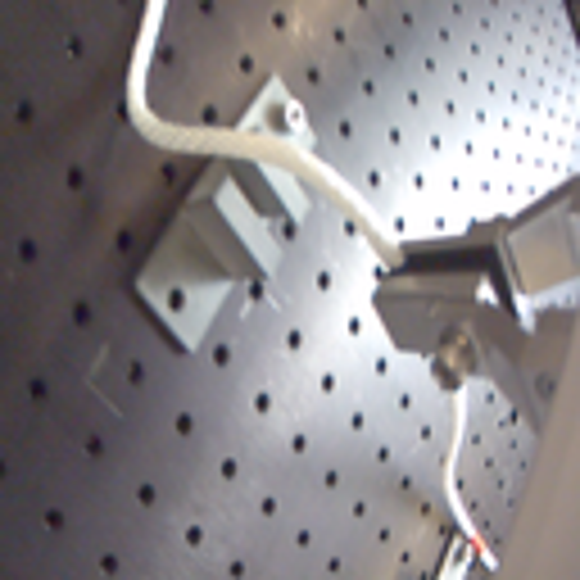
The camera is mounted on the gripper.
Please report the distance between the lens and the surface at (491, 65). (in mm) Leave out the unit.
294

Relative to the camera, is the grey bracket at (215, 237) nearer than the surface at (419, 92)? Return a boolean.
True

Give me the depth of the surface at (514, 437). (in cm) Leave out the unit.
31.7

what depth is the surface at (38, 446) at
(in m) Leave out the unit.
0.140

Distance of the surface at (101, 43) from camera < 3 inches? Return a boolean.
False

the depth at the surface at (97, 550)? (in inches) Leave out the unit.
6.0

